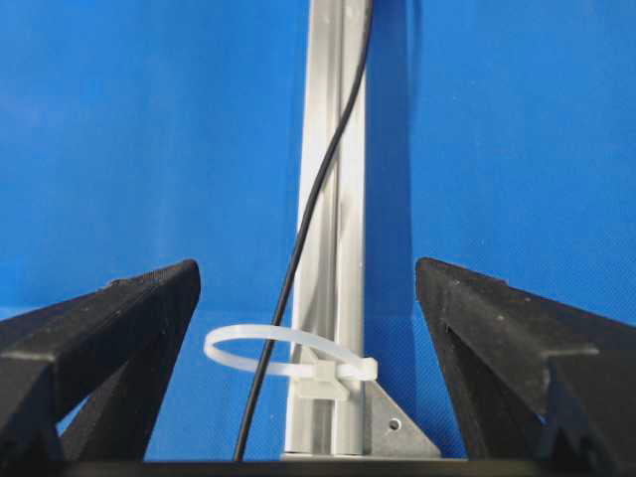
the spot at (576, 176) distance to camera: 32.0 cm.
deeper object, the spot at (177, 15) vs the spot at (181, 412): The spot at (177, 15).
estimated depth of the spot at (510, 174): 32.3 cm.
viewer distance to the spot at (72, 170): 34.2 cm.
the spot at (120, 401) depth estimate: 11.7 cm.
